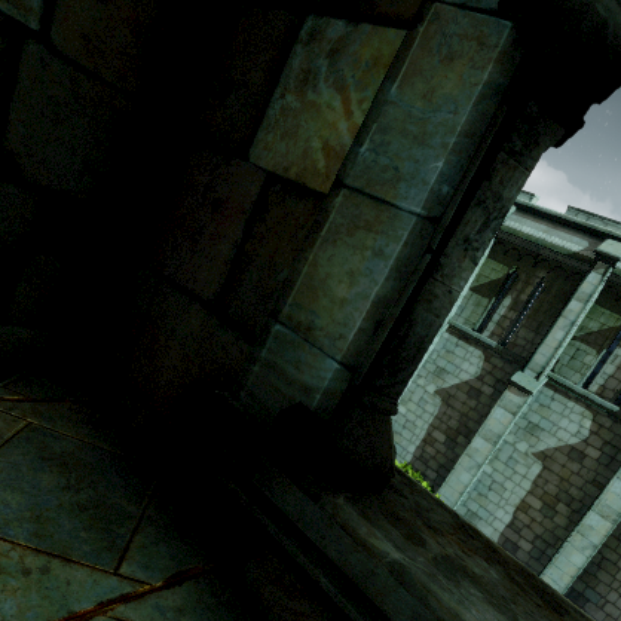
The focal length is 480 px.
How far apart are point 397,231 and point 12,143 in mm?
1207

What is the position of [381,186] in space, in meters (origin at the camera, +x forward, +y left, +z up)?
(1.19, -0.17, 0.29)

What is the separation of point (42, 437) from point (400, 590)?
1172mm

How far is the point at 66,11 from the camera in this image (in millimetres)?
1482

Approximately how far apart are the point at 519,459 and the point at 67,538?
16022 millimetres

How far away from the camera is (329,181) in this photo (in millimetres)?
1292

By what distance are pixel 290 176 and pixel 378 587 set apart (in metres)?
1.06

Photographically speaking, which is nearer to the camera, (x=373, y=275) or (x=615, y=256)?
(x=373, y=275)

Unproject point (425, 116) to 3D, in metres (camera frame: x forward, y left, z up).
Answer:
(1.15, -0.26, 0.43)

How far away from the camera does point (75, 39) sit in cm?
152

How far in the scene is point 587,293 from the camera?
14.6 meters

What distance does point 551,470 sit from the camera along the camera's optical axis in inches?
559

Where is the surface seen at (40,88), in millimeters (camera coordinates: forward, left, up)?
(1507, 806, 649)

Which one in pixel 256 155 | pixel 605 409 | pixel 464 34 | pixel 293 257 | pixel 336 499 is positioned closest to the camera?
pixel 336 499

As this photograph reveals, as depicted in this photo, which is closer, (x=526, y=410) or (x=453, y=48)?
(x=453, y=48)

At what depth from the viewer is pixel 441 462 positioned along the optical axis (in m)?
16.0

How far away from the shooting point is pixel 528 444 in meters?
14.7

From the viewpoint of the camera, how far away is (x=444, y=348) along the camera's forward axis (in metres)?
17.0

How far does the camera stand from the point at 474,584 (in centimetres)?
98

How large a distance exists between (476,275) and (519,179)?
1680 centimetres

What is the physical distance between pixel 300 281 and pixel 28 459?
94 cm

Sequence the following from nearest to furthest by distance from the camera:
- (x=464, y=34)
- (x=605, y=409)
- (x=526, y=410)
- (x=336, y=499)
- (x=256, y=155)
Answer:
(x=336, y=499)
(x=464, y=34)
(x=256, y=155)
(x=605, y=409)
(x=526, y=410)

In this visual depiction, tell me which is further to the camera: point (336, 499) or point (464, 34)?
point (464, 34)
